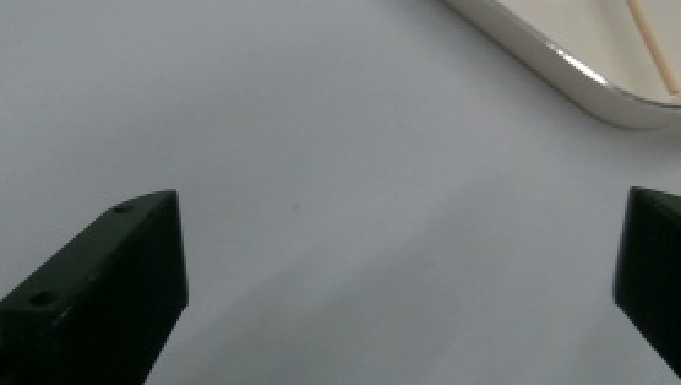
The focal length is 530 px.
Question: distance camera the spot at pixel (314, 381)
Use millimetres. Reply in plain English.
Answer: The spot at pixel (314, 381) sits about 122 mm away.

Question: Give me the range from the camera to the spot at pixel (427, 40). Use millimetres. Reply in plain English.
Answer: The depth is 181 mm.

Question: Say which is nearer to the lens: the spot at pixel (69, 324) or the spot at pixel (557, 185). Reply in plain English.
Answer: The spot at pixel (69, 324) sits closer.

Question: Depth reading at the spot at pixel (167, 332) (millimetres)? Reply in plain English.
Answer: Approximately 91 mm.

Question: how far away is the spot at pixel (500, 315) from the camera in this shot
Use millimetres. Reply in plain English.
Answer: Looks like 133 mm.

